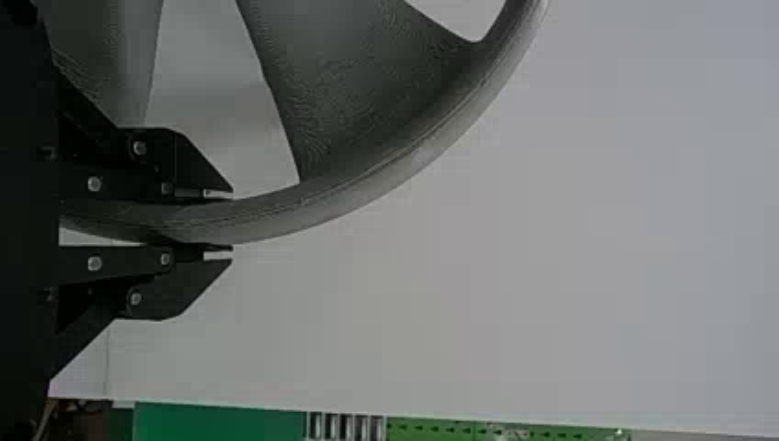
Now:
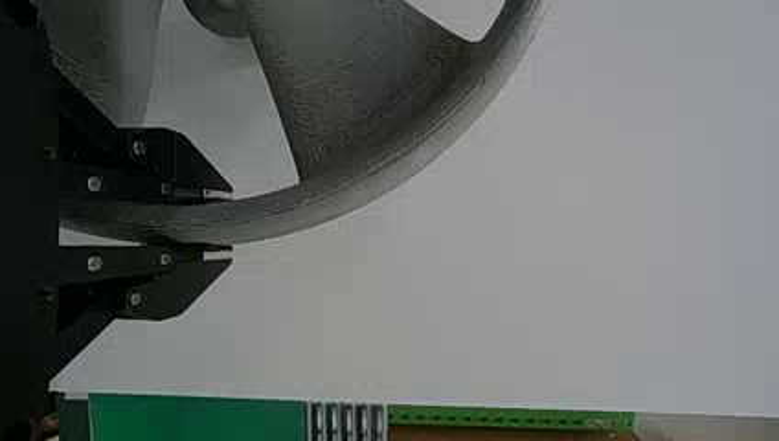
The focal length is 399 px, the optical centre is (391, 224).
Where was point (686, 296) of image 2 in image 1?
[660, 324]
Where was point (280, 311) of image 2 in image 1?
[313, 330]
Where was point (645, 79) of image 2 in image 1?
[619, 144]
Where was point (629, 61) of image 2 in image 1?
[606, 130]
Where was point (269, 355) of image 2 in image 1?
[301, 369]
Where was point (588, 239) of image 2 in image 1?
[577, 273]
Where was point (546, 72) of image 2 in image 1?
[540, 136]
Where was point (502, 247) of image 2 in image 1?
[504, 278]
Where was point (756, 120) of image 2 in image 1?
[708, 179]
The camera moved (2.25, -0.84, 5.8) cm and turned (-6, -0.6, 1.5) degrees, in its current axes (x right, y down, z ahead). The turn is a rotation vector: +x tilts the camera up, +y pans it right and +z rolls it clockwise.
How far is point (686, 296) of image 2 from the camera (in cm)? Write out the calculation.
Match in image 1: (660, 324)
Lens distortion: small
Without the rotation = (660, 324) rotated by (6, 0.6, -1.5) degrees = (663, 274)
Disparity in x = 663 − 686 = -23 px
Pixels from centre = 663 − 391 = 272 px
Depth = (focal length × move right − pixels from centre × move ahead) ÷ disparity = (399 × 2.25 − 272 × 5.8) ÷ (-23) = (897.75 − 1577.6) ÷ (-23) = -679.85 ÷ (-23) = 29.6 cm
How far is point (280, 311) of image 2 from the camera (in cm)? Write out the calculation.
Match in image 1: (313, 330)
Lens distortion: small
Without the rotation = (313, 330) rotated by (6, 0.6, -1.5) degrees = (321, 288)
Disparity in x = 321 − 280 = 41 px
Pixels from centre = 321 − 391 = -70 px
Depth = (focal length × move right − pixels from centre × move ahead) ÷ disparity = (399 × 2.25 − (-70) × 5.8) ÷ 41 = (897.75 − (-406)) ÷ 41 = 1303.75 ÷ 41 = 31.8 cm
